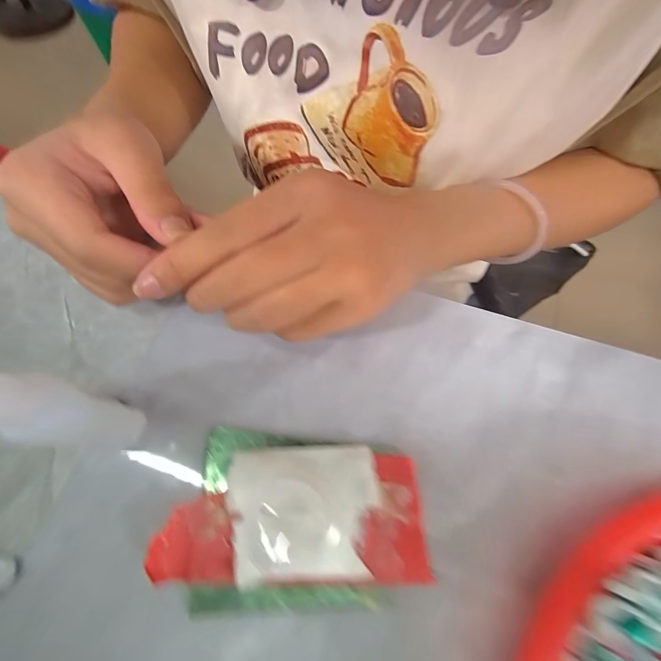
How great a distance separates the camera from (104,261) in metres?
0.13

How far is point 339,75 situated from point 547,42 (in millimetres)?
102

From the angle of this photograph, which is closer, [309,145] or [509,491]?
[509,491]

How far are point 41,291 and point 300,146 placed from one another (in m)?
0.18

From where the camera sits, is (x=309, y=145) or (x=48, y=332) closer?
(x=48, y=332)

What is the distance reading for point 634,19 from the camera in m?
0.13

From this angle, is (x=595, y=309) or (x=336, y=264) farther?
(x=595, y=309)

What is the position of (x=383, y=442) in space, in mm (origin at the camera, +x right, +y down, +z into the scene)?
(24, 52, 147)

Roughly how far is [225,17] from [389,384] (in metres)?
0.22

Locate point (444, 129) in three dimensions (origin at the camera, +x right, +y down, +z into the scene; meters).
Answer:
(0.061, -0.108, 0.173)

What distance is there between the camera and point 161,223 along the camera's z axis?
0.14 m

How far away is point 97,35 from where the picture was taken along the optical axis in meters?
1.36

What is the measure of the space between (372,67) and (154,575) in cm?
25.7

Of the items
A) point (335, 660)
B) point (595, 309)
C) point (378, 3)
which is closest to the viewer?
point (335, 660)

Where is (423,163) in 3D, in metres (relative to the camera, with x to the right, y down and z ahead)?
(0.055, -0.099, 0.190)

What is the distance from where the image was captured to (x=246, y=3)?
0.17 metres

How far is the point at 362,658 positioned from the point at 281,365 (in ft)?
0.39

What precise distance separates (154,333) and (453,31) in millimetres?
211

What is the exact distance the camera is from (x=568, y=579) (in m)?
0.11

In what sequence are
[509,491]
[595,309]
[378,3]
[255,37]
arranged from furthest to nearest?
[595,309] > [255,37] > [378,3] > [509,491]

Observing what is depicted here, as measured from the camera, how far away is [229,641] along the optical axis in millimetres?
119

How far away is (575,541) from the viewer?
0.380 ft

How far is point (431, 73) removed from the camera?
0.543 ft
